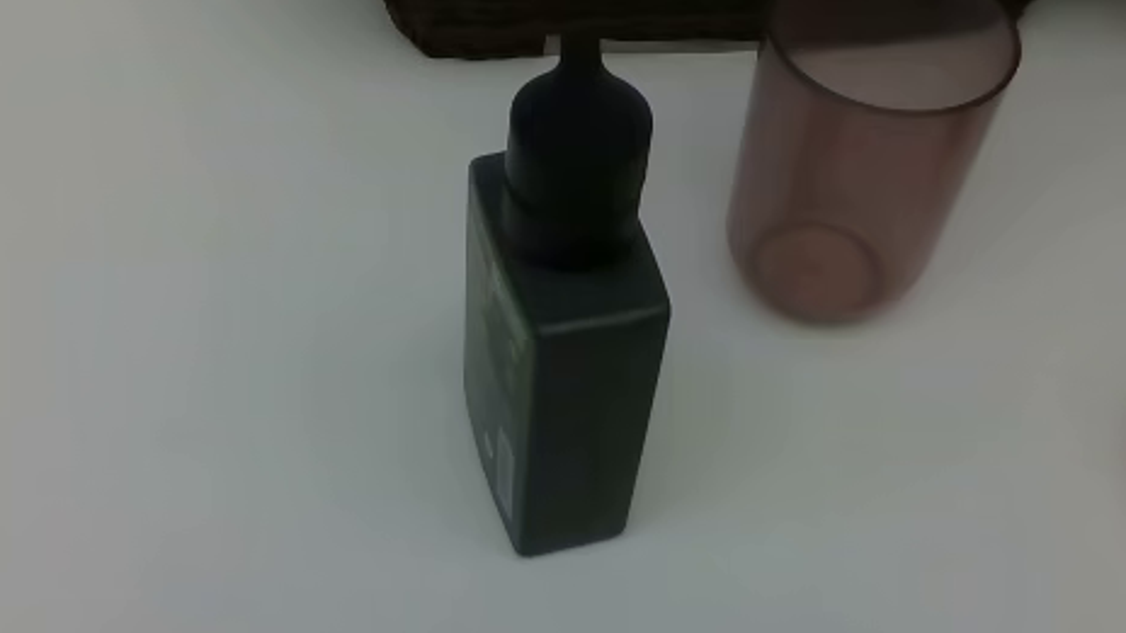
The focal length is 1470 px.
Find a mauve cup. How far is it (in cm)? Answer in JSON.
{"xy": [886, 64], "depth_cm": 41.4}
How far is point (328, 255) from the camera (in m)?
0.474
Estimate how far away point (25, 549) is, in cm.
40.5
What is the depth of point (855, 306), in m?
0.455
